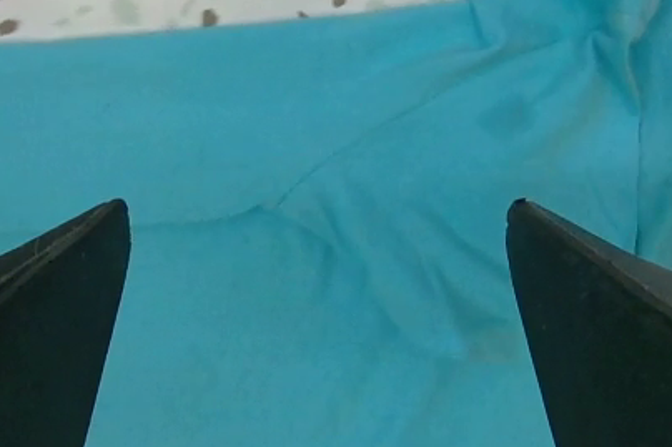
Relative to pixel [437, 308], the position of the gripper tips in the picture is higher.
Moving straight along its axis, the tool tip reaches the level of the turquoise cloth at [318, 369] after 0.044m.
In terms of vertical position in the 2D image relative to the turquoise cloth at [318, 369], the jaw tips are further up.
